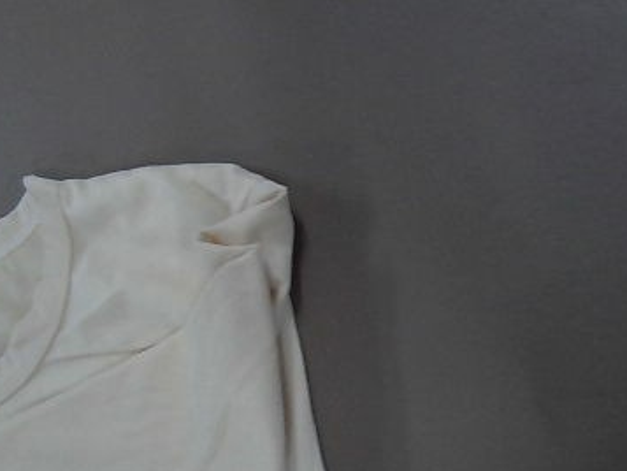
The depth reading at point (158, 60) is 36.6 cm.
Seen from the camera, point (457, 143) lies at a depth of 30.0 cm.
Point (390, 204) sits 30.9 cm from the camera.
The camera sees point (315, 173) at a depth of 32.5 cm.
